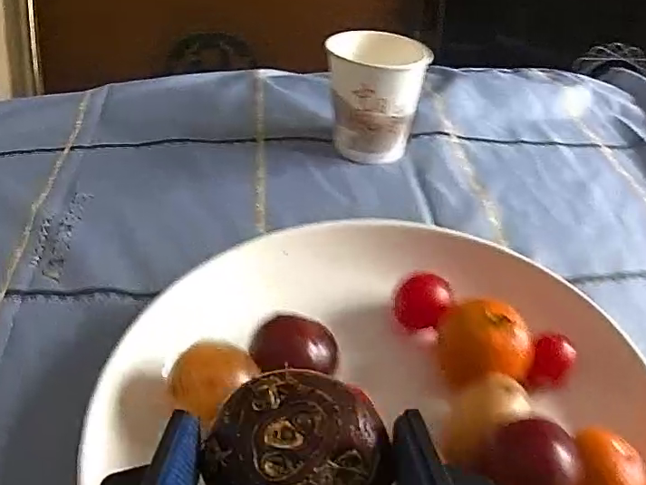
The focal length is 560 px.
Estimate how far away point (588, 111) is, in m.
0.489
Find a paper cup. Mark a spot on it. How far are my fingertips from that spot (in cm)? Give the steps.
Where the fingertips would meet: pixel (293, 434), depth ≈ 13.1 cm
Paper cup: pixel (375, 69), depth ≈ 34.3 cm
Forward = object depth - fingertip depth = 34.3 - 13.1 = 21.2 cm
Right of the fingertips ≈ 5.4 cm
Down from the fingertips ≈ -17.9 cm
Straight-line distance = √(forward² + right² + down²) = √(21.2² + 5.4² + (-17.9)²) = 28.3 cm
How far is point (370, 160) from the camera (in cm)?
40.2
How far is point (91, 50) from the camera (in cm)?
108.1
